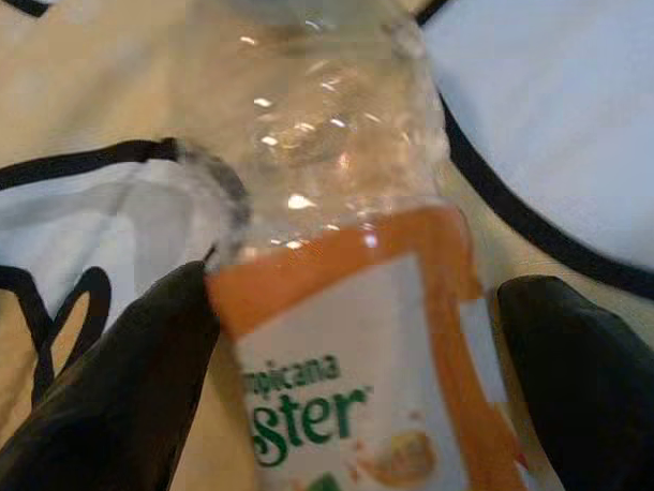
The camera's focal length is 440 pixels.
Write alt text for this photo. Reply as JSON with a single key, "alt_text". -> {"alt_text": "A clear plastic Tropicana bottle between two black gripper fingers, above a patterned fabric with bold black outlines."}
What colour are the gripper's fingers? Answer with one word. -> Black
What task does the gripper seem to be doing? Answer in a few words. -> Grasping a plastic bottle
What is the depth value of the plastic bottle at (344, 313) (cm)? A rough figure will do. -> 7
